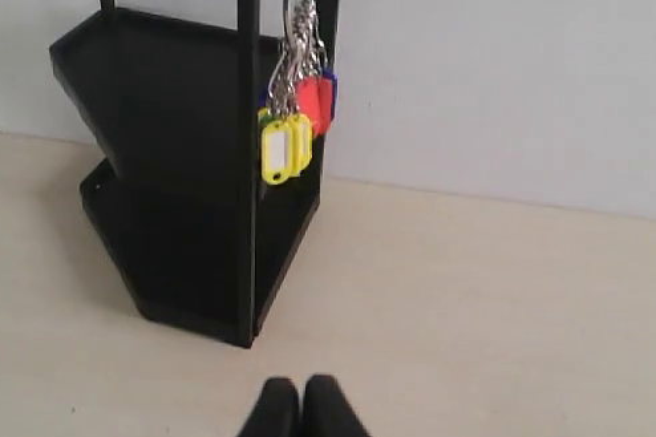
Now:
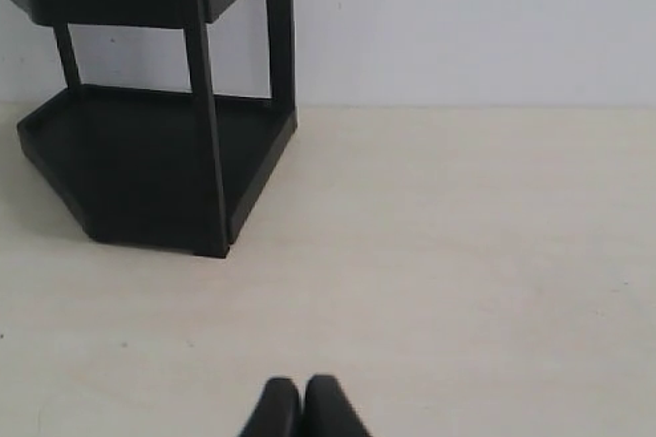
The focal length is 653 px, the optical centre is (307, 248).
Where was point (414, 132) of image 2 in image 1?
[422, 219]
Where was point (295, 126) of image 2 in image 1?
[318, 205]
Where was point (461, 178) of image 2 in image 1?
[454, 280]
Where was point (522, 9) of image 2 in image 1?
[530, 125]
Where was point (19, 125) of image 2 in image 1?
[81, 186]
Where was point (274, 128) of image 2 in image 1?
[300, 211]
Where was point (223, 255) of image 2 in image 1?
[249, 346]
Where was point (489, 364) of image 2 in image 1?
out of view
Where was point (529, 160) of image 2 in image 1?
[515, 265]
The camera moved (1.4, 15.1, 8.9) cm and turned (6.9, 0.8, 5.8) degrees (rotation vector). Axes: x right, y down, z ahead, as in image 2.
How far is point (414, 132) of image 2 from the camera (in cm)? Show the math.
Same point in image 1: (422, 219)
Lens distortion: small
With the camera's turn undone = (422, 219) rotated by (-6.9, -0.8, -5.8) degrees = (413, 287)
Parallax in y = 287 − 132 = 155 px
Pixels from centre = 287 − 248 = 39 px
Depth = (focal length × move down − pixels from centre × move ahead) ÷ parallax = (653 × 15.1 − 39 × 8.9) ÷ 155 = (9860.3 − 347.1) ÷ 155 = 9513.2 ÷ 155 = 61.4 cm
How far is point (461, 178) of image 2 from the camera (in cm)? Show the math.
Same point in image 1: (454, 280)
Lens distortion: small
With the camera's turn undone = (454, 280) rotated by (-6.9, -0.8, -5.8) degrees = (453, 345)
Parallax in y = 345 − 178 = 167 px
Pixels from centre = 345 − 248 = 97 px
Depth = (focal length × move down − pixels from centre × move ahead) ÷ parallax = (653 × 15.1 − 97 × 8.9) ÷ 167 = (9860.3 − 863.3) ÷ 167 = 8997 ÷ 167 = 53.9 cm
